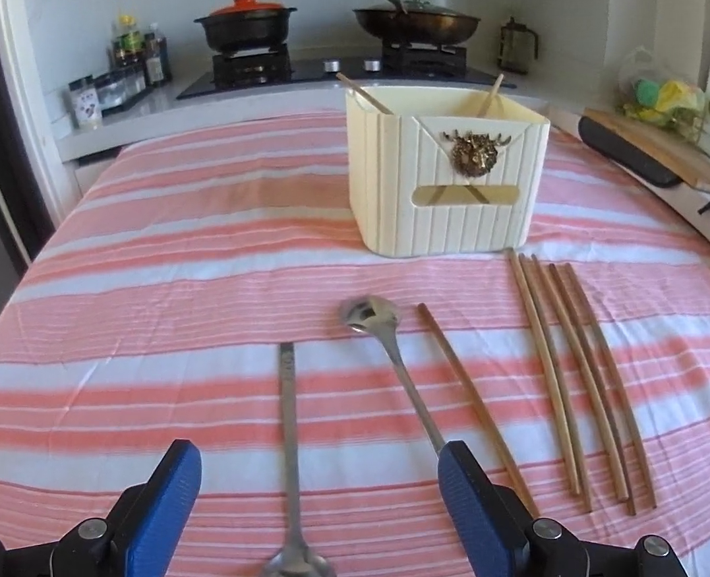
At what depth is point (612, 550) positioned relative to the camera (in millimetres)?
62

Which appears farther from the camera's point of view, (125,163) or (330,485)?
(125,163)

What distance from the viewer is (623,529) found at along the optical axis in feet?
0.522

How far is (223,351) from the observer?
26.3 centimetres

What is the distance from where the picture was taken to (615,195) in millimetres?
497

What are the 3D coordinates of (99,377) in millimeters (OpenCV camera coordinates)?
(-179, 58, 240)

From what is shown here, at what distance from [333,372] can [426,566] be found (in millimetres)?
130

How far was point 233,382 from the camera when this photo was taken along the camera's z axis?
0.242 metres

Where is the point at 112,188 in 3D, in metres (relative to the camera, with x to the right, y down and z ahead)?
(-0.342, -0.155, 0.501)

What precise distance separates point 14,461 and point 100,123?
0.744 m

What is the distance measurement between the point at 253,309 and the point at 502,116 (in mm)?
300

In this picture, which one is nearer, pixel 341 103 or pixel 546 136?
pixel 546 136

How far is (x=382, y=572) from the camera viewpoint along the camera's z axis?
154 millimetres

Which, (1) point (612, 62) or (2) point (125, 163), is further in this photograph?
(1) point (612, 62)

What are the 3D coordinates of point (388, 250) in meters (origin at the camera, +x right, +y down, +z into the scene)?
(0.029, -0.032, 0.347)

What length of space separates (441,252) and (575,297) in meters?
0.126

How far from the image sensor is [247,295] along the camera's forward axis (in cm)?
30.8

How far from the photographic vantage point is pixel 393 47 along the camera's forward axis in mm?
960

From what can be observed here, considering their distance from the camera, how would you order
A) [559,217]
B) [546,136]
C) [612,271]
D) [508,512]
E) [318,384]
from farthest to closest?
[559,217], [612,271], [546,136], [318,384], [508,512]

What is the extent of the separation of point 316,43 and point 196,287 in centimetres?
112.5

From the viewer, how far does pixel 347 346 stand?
268 millimetres

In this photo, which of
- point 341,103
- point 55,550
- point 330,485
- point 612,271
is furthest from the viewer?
point 341,103

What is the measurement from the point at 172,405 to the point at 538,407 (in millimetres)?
228
